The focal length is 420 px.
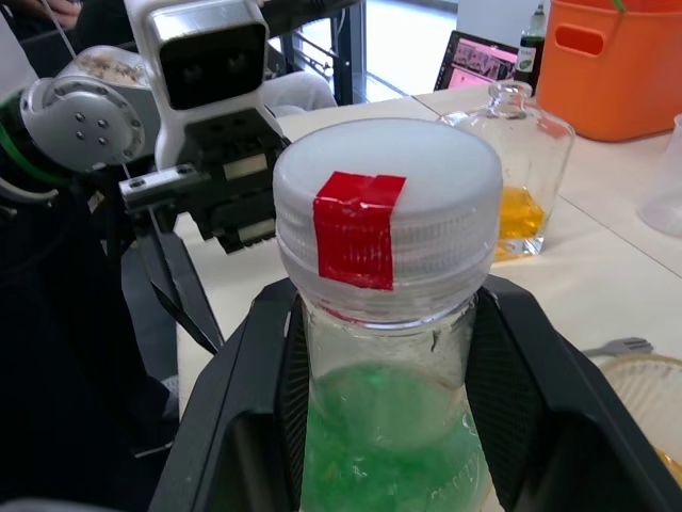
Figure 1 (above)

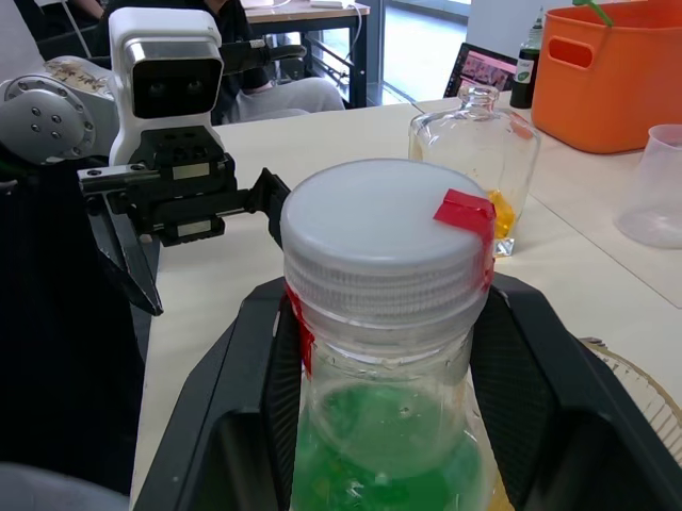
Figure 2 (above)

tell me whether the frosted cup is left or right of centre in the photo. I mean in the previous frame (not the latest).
Right.
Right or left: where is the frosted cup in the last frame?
Right.
